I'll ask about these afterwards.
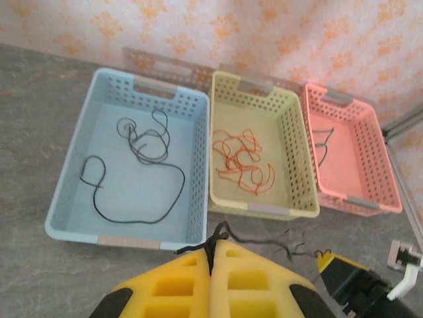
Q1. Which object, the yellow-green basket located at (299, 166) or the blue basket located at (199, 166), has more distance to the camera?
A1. The yellow-green basket.

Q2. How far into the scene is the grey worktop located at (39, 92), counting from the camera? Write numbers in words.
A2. Nineteen inches.

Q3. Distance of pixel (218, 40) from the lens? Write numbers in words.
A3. Twenty-one inches.

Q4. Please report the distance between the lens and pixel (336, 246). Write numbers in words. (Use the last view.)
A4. Twenty-one inches.

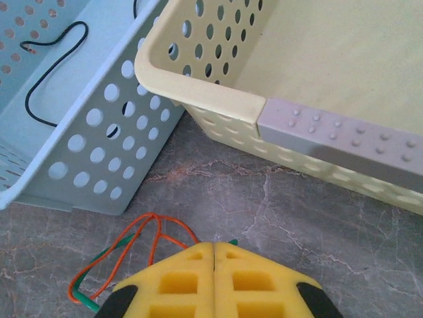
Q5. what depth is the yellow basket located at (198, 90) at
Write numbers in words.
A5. Four inches.

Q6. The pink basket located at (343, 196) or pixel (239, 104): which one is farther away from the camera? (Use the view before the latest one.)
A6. Pixel (239, 104).

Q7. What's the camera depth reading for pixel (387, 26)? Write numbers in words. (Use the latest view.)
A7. Seven inches.

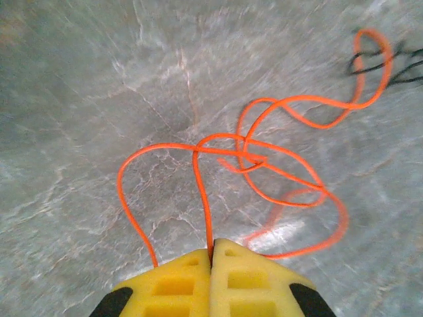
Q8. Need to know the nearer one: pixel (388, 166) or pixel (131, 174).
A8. Pixel (131, 174).

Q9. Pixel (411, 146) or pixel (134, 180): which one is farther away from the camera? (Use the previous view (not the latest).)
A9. Pixel (134, 180).

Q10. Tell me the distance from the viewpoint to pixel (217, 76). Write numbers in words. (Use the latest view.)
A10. Six inches.

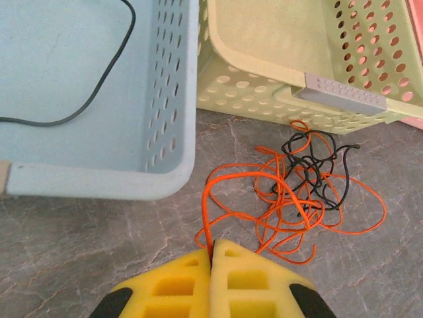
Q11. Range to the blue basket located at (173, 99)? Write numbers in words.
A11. Five inches.

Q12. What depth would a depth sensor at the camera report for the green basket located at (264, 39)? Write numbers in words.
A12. Eleven inches.

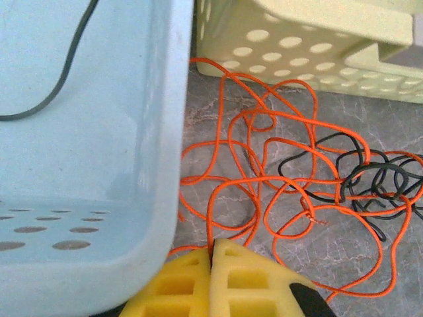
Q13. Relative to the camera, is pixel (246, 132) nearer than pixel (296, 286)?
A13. No.

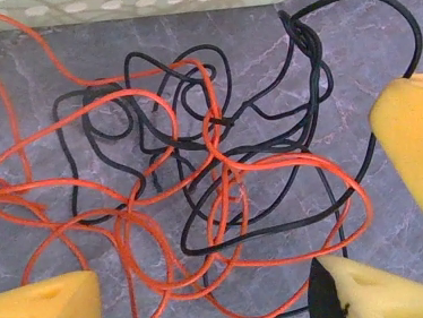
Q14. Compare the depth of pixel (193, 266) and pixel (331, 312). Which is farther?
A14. Pixel (193, 266).

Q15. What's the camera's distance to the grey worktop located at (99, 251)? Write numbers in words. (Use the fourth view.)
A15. Six inches.

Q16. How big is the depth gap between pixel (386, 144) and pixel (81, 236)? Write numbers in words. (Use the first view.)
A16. Nineteen inches.

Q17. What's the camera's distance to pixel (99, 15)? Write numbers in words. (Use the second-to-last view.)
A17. Five inches.

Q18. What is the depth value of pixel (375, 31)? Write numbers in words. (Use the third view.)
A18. Six inches.

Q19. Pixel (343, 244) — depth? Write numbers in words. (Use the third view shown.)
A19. Seven inches.

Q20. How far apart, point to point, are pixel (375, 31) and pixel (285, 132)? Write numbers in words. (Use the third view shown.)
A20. Three inches.

